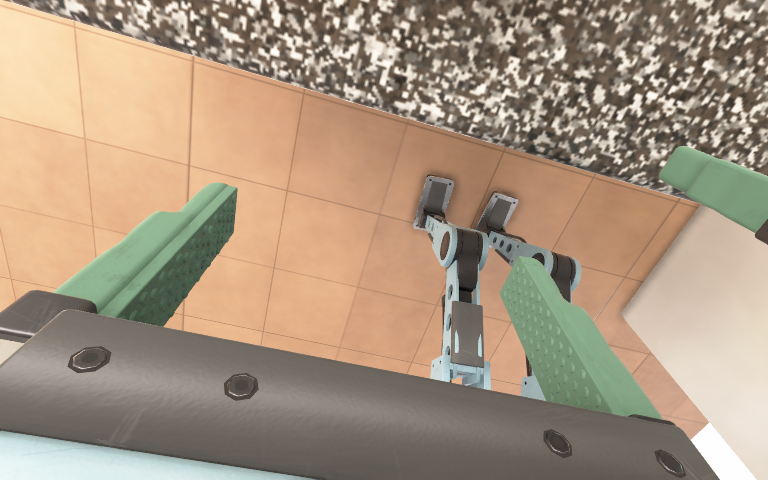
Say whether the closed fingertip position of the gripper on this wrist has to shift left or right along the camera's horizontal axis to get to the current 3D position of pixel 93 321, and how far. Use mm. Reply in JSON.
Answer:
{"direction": "left", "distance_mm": 42}

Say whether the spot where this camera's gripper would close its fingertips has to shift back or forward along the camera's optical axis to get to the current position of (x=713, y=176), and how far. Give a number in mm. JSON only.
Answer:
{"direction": "forward", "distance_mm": 31}

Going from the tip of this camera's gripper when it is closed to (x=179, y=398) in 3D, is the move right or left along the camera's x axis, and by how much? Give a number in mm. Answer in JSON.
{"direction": "left", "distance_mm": 25}

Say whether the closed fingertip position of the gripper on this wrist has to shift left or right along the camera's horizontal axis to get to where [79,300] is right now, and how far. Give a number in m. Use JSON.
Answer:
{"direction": "left", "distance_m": 0.056}

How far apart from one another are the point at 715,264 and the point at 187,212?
1552 mm

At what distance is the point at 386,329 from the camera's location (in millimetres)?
1579

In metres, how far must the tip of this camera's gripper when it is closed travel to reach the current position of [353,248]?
1.247

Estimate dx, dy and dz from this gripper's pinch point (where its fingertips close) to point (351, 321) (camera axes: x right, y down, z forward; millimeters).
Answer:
(-129, 329, 1406)

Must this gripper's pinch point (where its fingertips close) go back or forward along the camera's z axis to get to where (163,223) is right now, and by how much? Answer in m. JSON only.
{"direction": "back", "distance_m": 0.045}

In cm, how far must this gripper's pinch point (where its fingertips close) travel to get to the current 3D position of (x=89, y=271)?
9.3

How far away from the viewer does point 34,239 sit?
1.382 meters

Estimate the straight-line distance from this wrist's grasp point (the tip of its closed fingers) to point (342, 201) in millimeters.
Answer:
1170

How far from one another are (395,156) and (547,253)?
573mm

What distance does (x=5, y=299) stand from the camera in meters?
1.512

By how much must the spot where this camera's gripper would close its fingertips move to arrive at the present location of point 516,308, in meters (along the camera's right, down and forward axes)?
(0.052, 0.024, -0.007)

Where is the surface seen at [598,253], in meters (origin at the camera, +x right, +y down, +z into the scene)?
(0.781, 0.049, 1.401)

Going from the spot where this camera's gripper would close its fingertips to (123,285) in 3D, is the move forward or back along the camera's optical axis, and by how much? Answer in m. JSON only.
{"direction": "back", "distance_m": 0.069}

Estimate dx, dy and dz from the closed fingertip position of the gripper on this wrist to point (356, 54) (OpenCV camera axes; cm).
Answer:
(-1.8, -13.6, 12.6)

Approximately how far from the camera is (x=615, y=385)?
0.098m

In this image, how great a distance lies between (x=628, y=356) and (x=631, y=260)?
1.643 ft
